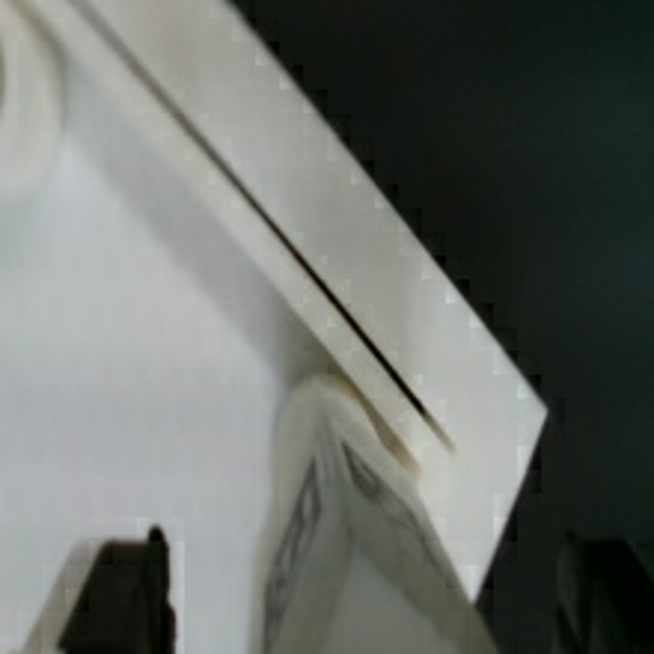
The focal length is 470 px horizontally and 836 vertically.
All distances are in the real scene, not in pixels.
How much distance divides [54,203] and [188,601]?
81mm

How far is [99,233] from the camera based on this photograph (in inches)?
5.71

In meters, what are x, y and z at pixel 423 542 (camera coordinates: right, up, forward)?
(0.020, -0.025, 0.095)

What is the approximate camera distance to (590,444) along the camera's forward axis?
0.555 ft

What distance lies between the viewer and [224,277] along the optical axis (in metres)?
0.15

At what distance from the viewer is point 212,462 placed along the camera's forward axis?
15.3 centimetres

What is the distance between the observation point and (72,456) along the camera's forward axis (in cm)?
14.8

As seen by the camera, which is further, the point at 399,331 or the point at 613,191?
the point at 613,191

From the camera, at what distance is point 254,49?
4.79 inches

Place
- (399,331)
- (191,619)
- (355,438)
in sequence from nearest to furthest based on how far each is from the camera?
(355,438), (399,331), (191,619)

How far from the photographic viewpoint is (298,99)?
4.87 inches

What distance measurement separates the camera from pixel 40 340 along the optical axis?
0.14 m

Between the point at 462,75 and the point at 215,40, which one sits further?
the point at 462,75

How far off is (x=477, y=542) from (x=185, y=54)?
4.34 inches

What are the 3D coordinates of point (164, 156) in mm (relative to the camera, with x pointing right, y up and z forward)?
(-42, 25, 122)

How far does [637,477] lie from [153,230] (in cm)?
17.7

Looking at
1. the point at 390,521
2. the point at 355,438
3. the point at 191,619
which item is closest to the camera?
the point at 390,521

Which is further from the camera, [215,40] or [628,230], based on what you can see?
[628,230]

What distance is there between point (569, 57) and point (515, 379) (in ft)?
0.23

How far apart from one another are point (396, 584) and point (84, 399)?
0.382 feet

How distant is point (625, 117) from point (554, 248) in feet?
0.12

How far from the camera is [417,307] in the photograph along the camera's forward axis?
5.15 inches

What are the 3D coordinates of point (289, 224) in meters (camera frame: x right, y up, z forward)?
(-0.010, 0.015, 0.126)
